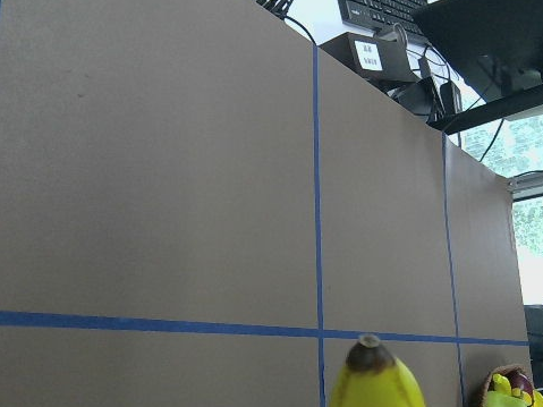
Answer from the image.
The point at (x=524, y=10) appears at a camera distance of 35.6 inches.
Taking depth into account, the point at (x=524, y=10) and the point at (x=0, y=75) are 33.2 inches apart.
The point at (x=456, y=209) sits 39.8 inches from the camera.
